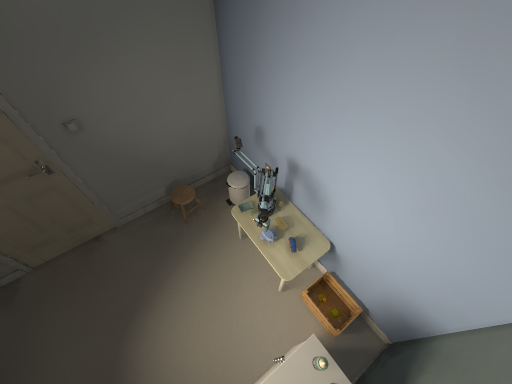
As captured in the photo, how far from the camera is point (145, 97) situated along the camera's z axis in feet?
6.057

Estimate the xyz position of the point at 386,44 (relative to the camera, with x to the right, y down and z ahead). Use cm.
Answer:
(50.7, -57.3, 90.1)

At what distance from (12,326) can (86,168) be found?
4.953 ft

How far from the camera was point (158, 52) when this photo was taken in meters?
1.692

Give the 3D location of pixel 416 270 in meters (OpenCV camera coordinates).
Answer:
(0.909, 0.444, 1.313)

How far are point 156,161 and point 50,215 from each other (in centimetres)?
99.8

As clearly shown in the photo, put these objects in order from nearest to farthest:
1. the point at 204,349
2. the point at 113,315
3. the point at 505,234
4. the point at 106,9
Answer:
the point at 505,234 < the point at 106,9 < the point at 204,349 < the point at 113,315

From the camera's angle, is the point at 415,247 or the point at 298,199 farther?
the point at 298,199

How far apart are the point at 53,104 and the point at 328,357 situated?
2.250 m

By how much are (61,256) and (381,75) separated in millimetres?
3090

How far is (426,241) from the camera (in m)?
1.170

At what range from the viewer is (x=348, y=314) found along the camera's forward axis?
206.5 cm

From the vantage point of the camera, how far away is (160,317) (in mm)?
2044

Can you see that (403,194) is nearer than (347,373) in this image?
Yes

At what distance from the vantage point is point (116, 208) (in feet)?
7.888

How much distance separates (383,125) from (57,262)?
9.986ft

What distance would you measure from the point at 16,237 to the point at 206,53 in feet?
7.346

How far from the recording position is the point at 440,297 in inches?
49.77

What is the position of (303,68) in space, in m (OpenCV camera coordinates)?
(0.265, -0.689, 1.295)

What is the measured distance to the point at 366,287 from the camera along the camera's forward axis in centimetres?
180.7

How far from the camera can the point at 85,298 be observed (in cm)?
213.0

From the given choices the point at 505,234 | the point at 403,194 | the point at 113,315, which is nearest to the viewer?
the point at 505,234

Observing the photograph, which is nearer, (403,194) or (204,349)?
(403,194)
